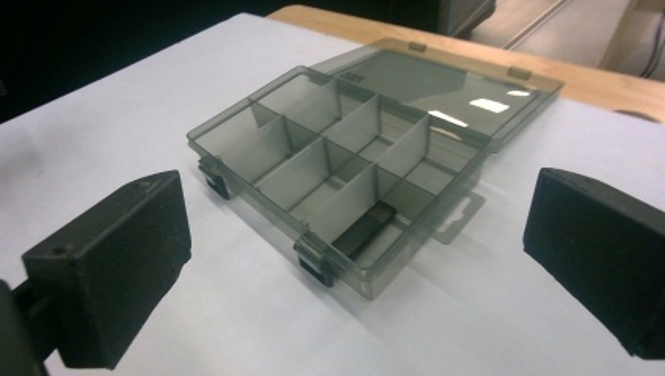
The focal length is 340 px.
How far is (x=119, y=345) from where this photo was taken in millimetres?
63

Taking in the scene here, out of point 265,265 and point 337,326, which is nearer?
point 337,326

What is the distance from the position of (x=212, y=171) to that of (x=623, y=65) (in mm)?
1622

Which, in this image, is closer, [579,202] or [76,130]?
[579,202]

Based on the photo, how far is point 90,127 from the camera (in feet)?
1.27

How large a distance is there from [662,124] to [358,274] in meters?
0.28

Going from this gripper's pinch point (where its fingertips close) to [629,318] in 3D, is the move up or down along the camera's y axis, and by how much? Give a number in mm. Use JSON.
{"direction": "down", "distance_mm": 19}

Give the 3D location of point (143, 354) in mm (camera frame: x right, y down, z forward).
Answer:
(-112, 100, 201)

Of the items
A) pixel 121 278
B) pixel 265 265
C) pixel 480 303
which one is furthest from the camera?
pixel 265 265

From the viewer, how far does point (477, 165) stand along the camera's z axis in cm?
21.8

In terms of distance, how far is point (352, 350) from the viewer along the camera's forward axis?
7.36 inches

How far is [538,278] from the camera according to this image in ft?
0.65

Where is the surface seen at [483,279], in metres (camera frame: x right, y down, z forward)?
(0.091, 0.055, 0.203)

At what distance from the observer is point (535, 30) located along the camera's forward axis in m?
1.77

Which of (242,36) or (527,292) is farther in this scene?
(242,36)

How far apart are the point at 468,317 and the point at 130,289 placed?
17.7 cm

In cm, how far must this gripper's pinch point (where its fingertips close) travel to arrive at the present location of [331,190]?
15.6

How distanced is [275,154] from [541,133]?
0.728 feet

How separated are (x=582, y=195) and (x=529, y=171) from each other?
0.664 feet

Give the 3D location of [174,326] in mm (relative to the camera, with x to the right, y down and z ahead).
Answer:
(-97, 86, 210)

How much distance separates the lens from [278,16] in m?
0.59

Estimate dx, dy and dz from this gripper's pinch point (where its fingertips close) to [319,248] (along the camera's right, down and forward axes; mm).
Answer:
(-16, 28, 81)

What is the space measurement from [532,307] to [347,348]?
10.5 centimetres

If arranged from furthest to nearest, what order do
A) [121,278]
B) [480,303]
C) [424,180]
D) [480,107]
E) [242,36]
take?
1. [242,36]
2. [480,107]
3. [424,180]
4. [480,303]
5. [121,278]

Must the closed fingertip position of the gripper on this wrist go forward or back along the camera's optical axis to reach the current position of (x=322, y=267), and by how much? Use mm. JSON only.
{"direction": "forward", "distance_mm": 84}

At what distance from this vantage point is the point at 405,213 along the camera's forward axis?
23.5 centimetres

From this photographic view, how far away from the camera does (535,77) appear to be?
31.9cm
